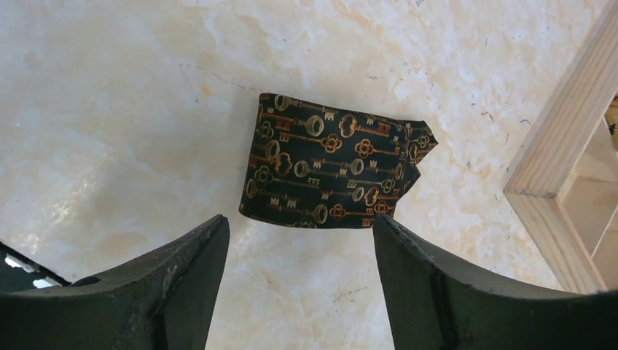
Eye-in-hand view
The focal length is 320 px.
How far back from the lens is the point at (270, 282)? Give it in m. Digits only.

0.220

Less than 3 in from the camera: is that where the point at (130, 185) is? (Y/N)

N.

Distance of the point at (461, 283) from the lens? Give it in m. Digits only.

0.072

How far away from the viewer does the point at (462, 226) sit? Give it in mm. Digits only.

309

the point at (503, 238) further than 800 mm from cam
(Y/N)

N.

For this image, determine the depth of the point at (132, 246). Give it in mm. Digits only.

179

